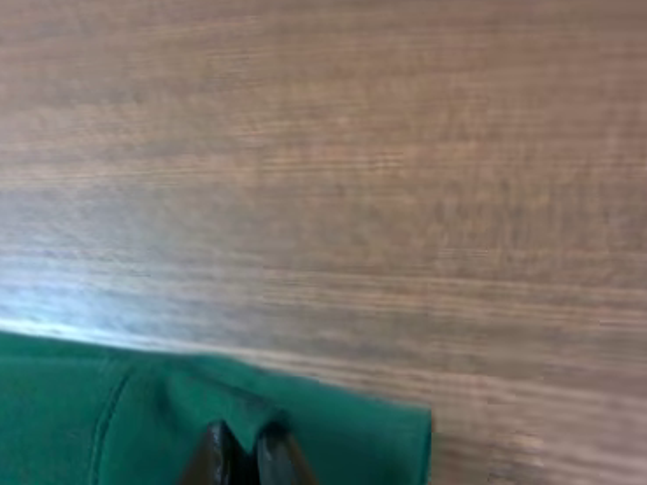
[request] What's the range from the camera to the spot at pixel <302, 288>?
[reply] The camera is 170 millimetres from the spot at pixel <302, 288>.
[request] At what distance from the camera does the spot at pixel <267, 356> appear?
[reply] It's 162 millimetres away.
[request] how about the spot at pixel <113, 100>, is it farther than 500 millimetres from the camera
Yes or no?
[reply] no
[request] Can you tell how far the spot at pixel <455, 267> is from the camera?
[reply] Maybe 163 millimetres.
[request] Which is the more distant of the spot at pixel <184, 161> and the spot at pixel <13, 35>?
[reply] The spot at pixel <13, 35> is farther.
